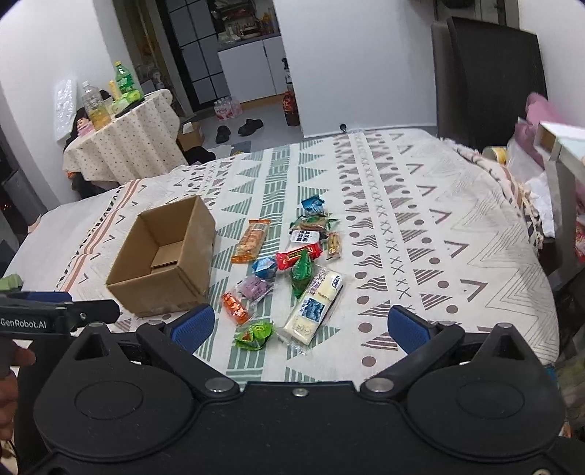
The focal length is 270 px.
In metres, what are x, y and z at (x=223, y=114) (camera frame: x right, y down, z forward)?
(-0.788, -1.287, 2.503)

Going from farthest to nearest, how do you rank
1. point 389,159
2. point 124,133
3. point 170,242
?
1. point 124,133
2. point 389,159
3. point 170,242

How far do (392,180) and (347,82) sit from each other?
1199mm

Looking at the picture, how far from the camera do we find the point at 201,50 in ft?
8.423

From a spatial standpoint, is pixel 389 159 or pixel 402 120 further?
pixel 402 120

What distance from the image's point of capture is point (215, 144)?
2.118m

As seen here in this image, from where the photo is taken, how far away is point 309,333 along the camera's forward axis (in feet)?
1.117

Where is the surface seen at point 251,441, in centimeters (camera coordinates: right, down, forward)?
(-0.9, 3.7, 4.0)

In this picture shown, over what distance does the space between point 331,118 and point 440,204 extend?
4.428ft

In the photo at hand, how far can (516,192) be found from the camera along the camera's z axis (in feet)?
1.338

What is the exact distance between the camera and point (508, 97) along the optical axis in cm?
52.5

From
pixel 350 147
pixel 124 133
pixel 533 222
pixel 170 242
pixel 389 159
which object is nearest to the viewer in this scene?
pixel 533 222

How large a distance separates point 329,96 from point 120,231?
1.386 metres

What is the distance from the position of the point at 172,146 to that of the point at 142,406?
123.8 cm

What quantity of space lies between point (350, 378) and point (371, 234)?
25.4 centimetres

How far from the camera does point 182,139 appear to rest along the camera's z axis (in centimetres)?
206.2

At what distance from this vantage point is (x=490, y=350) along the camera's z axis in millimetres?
63

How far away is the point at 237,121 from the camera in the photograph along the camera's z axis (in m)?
2.416

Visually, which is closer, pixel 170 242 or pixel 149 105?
pixel 170 242

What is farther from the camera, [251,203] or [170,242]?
[251,203]

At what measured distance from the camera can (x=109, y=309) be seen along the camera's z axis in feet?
0.522

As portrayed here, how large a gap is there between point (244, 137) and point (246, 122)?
0.146 meters

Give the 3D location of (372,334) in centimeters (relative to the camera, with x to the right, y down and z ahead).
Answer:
(9.4, 12.2, 32.9)
